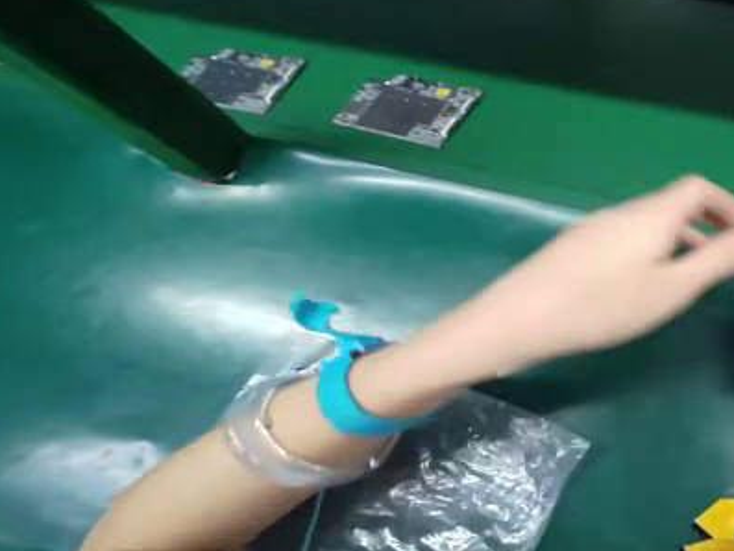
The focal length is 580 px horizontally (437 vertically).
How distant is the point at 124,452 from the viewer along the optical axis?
0.424 meters

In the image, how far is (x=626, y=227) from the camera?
0.222 metres

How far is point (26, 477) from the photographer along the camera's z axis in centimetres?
44.5

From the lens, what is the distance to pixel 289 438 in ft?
0.882

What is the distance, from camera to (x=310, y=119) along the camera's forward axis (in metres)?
0.494

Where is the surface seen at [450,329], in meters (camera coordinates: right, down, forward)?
(0.031, 0.027, 0.229)

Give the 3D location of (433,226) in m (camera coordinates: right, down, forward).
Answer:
(0.042, -0.043, 0.393)

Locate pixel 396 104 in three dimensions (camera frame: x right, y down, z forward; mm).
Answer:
(23, -171, 466)

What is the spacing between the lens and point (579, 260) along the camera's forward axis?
0.216 meters

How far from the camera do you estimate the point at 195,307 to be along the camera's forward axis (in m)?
0.446

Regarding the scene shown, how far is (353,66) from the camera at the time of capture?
51.1 centimetres

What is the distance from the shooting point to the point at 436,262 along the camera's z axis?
0.383 metres
